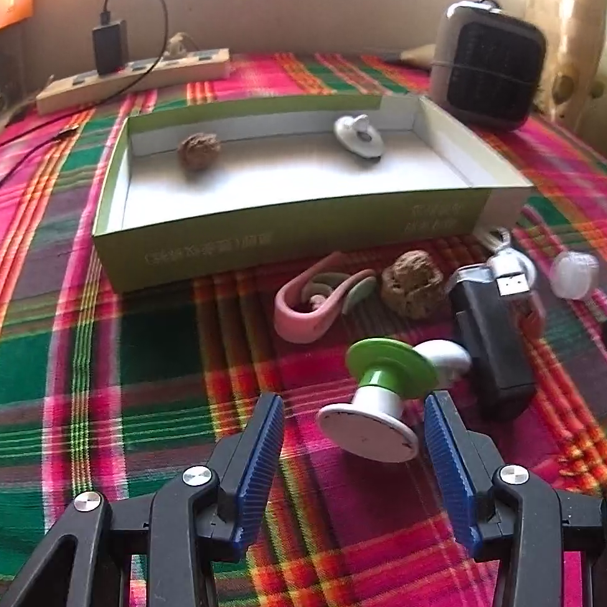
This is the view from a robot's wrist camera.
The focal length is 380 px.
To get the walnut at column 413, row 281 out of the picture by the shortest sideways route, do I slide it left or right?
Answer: right
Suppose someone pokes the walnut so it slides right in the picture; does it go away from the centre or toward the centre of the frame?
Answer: away from the centre
